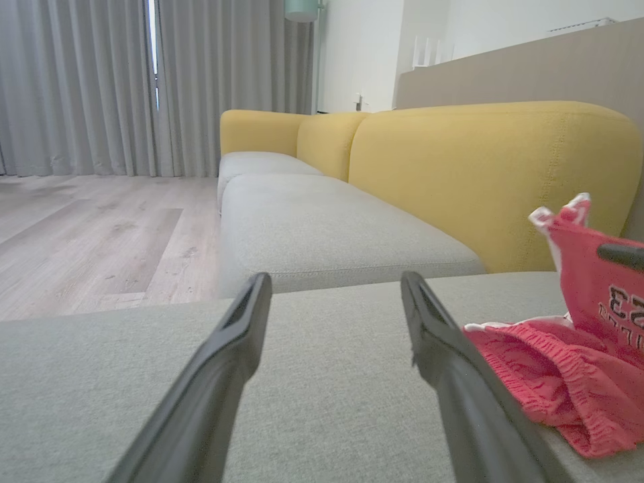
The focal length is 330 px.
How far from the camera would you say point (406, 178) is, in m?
About 1.121 meters.
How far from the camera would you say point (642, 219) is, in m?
About 0.711 meters.
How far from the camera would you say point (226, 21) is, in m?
About 3.078 meters.
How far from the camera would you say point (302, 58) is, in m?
About 3.351 meters.
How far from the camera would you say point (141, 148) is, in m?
About 3.201 meters.
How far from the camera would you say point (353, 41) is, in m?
About 2.311 meters.
